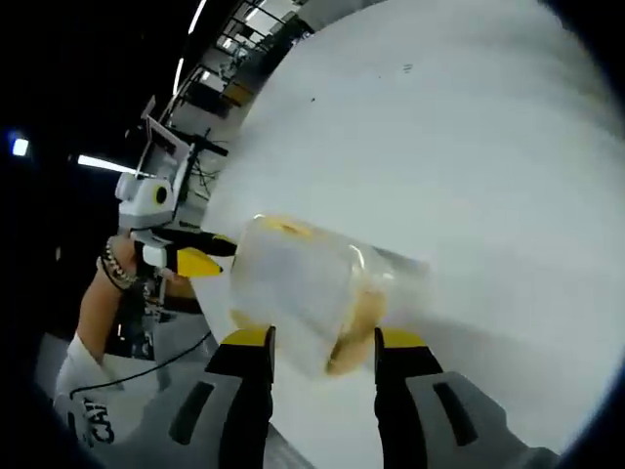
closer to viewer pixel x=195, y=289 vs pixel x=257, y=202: pixel x=257, y=202
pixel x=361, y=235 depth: 8.6 inches
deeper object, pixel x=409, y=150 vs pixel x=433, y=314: pixel x=409, y=150
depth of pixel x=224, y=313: 16.1 inches
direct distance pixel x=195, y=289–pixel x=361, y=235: 25.3 inches
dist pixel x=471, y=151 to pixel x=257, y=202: 14.9 inches
